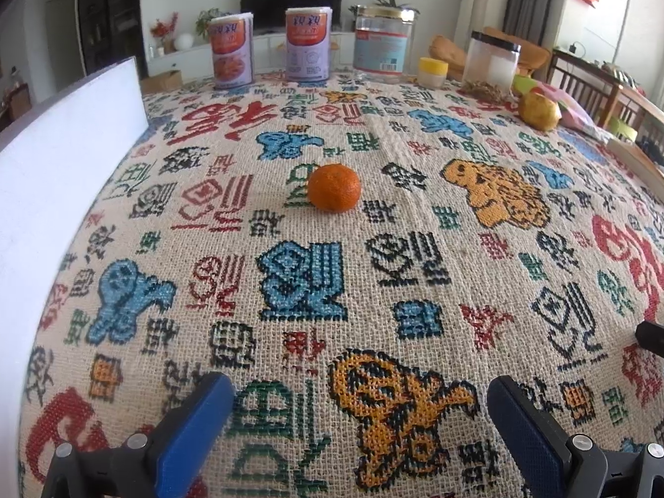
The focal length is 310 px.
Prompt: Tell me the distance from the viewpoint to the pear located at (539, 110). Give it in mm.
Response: About 319 millimetres.

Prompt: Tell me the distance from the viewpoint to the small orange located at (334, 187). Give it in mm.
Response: About 163 millimetres.

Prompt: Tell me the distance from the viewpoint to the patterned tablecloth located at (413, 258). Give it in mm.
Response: About 159 millimetres.

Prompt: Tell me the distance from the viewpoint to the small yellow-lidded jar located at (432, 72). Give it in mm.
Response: About 370 millimetres.

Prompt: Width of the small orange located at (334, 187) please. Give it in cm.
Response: My estimate is 3.1 centimetres.

